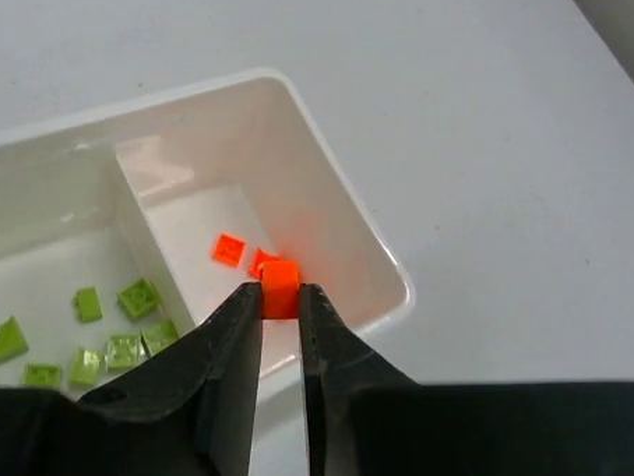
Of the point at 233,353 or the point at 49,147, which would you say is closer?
the point at 233,353

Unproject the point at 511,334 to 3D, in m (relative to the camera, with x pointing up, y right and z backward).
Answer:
(-0.064, 0.129, -0.363)

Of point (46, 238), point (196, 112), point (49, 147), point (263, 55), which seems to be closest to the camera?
point (49, 147)

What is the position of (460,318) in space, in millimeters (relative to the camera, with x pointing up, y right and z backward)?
(-53, 93, -357)

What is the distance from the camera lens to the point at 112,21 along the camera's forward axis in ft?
1.219

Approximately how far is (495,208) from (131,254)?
0.256m

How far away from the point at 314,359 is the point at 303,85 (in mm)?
334

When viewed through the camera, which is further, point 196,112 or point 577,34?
point 577,34

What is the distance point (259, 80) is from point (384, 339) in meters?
0.170

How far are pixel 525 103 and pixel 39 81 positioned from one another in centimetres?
37.0

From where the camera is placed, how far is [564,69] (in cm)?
49.5

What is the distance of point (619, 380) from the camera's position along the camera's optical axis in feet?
1.225

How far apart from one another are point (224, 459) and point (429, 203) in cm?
32.4

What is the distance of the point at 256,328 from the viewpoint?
13.3 centimetres

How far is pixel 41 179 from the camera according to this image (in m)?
0.247

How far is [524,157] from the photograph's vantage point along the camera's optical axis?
17.05 inches

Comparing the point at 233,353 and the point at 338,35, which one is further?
the point at 338,35

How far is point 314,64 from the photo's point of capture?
0.409 m

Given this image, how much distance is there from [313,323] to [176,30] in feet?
1.100

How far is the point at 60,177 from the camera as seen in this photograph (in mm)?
253

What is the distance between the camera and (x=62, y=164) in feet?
0.803

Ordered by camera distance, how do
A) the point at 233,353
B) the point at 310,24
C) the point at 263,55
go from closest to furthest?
the point at 233,353, the point at 263,55, the point at 310,24

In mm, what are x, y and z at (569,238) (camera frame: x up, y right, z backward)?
(0, 190, -412)
